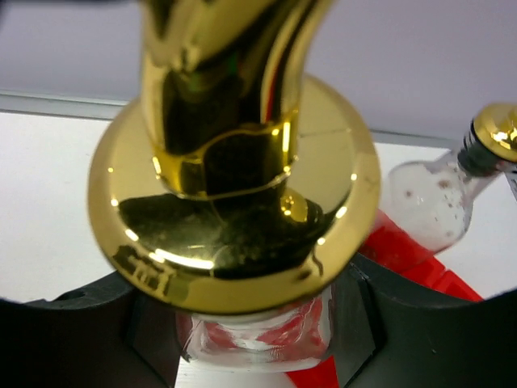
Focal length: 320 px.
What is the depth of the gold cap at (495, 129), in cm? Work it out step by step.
Actual size ≈ 2.6 cm
Edges: (495, 103), (495, 153)
Size in the image = 153 - 103 = 50 px
Depth = focal length · actual size / size in the image = 320 · 2.6 / 50 = 16.6 cm
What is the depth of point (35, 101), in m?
0.450
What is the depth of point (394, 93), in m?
0.445
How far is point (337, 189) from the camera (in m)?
0.071
